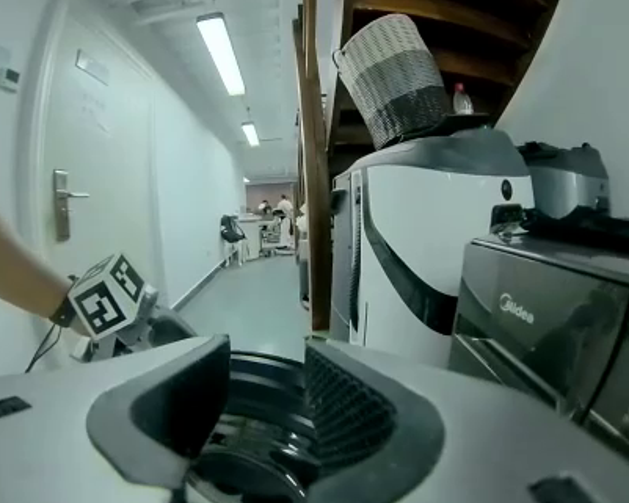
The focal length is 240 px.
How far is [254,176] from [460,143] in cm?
356.8

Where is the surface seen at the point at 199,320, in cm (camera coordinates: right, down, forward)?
(-93.4, 60.4, 181.8)

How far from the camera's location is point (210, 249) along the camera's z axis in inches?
113.46

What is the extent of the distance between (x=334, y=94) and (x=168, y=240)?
5.536 feet

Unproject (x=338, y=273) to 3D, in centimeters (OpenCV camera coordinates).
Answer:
(10.2, 9.6, 104.7)

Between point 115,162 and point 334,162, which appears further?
point 334,162

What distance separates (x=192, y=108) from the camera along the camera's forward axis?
2124 mm

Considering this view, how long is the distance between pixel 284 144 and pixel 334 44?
9.493 feet

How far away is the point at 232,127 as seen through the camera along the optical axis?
343.5cm

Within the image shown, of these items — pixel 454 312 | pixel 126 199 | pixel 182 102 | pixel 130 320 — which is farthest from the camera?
pixel 182 102

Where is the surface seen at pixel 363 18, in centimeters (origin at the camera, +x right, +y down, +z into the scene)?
(28.1, -104.2, 79.6)

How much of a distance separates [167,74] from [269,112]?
6.240 feet

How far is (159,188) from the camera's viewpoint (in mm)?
1580

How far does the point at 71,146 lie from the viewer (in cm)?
69.2

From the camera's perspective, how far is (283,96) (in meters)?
2.813

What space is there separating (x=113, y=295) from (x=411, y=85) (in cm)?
93.6

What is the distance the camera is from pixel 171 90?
1639 millimetres

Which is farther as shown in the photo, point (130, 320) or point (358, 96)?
point (358, 96)

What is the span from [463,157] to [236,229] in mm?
3417

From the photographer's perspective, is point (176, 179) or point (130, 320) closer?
point (130, 320)

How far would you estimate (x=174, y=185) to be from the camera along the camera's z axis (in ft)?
6.105

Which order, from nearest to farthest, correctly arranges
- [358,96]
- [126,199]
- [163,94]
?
1. [358,96]
2. [126,199]
3. [163,94]

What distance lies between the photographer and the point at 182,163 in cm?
199.2
